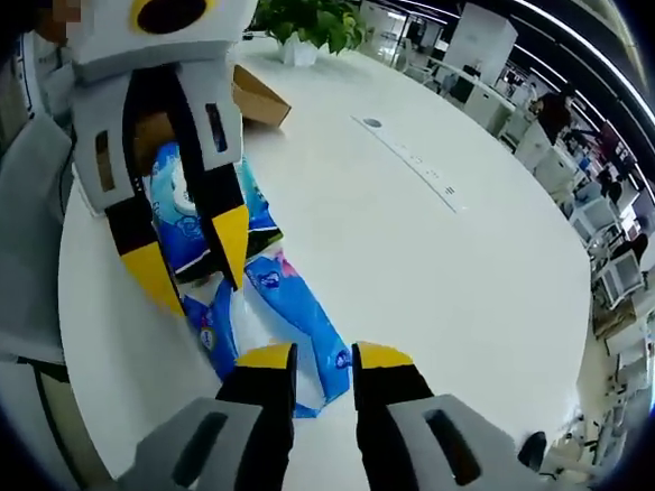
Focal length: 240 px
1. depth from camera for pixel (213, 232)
4.3 in.
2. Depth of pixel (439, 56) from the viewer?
137.4 in.
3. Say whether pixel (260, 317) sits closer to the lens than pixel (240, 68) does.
Yep.
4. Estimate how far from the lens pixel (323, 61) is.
27.8 in.
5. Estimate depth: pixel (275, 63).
24.1 in.
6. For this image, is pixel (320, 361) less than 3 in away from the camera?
Nope.
